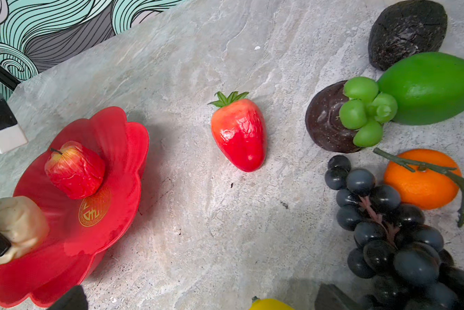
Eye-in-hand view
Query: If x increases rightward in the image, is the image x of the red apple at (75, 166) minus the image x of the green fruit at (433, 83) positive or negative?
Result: negative
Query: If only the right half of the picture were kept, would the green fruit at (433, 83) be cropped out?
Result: no
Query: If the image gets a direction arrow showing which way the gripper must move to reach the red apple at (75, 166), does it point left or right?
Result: left
